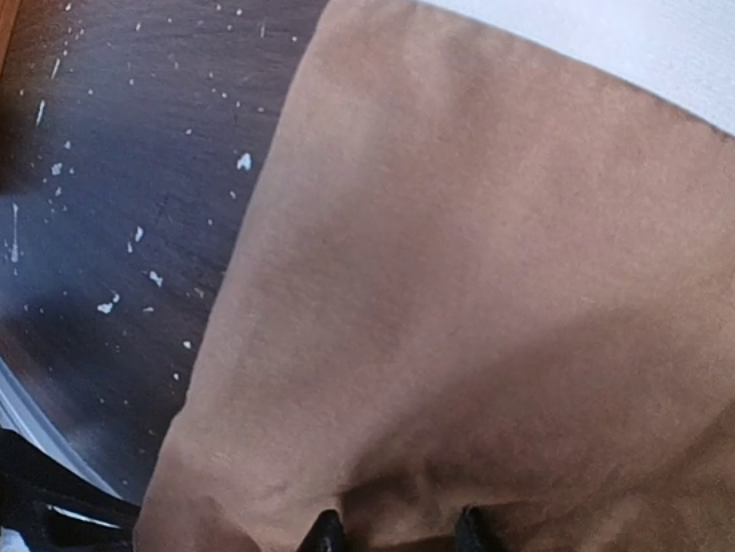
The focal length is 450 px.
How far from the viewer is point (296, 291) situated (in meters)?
0.097

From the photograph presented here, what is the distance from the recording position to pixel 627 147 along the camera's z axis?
0.068 metres

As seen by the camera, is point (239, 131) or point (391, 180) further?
point (239, 131)

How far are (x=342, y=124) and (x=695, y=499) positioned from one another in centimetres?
10.4

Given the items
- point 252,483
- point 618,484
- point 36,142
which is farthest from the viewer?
point 36,142

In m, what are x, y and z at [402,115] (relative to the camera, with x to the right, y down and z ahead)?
(0.007, -0.032, 0.085)

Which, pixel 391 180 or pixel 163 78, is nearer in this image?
pixel 391 180

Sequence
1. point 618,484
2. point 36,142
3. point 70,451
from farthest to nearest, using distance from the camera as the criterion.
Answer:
point 70,451
point 36,142
point 618,484

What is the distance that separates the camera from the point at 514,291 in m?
0.078

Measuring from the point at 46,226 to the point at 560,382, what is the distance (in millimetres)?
205

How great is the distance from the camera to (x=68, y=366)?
17.1 cm

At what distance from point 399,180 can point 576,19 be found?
0.155ft

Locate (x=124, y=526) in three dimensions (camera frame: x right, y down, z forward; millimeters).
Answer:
(-91, 91, 134)

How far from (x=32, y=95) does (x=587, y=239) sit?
0.788 feet

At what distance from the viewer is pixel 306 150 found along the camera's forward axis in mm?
95

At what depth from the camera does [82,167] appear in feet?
0.482

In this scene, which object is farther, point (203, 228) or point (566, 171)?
point (203, 228)

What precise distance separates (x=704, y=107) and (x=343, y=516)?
0.114 m

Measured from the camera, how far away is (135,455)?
0.504ft

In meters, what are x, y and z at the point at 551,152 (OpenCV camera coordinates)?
(0.032, -0.022, 0.074)

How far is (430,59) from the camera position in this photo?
82 mm

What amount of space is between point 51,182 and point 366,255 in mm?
159

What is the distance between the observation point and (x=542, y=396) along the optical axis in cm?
7.7
